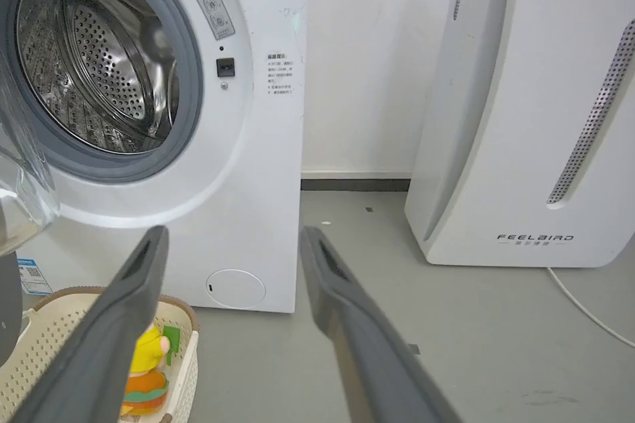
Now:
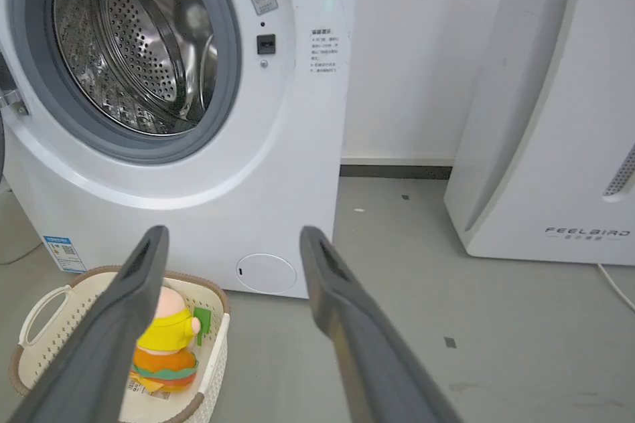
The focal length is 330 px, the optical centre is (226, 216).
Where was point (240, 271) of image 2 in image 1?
[210, 287]
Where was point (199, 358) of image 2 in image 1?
[170, 378]
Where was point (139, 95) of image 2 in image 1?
[107, 113]
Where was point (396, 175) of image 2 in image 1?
[360, 188]
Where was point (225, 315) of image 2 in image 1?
[194, 333]
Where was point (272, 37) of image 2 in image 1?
[231, 60]
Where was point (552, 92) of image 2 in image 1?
[494, 109]
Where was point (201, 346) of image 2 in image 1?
[171, 365]
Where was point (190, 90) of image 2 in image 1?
[158, 108]
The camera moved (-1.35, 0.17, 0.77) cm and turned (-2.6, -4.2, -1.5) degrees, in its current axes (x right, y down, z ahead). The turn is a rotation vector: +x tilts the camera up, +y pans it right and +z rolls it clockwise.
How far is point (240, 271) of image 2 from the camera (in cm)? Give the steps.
Match in image 1: (210, 287)
Lens distortion: small
With the camera's turn undone = (210, 287) rotated by (2.6, 4.2, 1.5) degrees = (233, 271)
Disparity in x = 233 - 240 = -7 px, too small to triangulate
Estimated depth ~ 63.4 cm
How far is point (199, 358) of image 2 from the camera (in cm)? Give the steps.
Match in image 1: (170, 378)
Lens distortion: small
With the camera's turn undone = (170, 378) rotated by (2.6, 4.2, 1.5) degrees = (192, 357)
Disparity in x = 192 - 199 = -7 px, too small to triangulate
Estimated depth ~ 54.3 cm
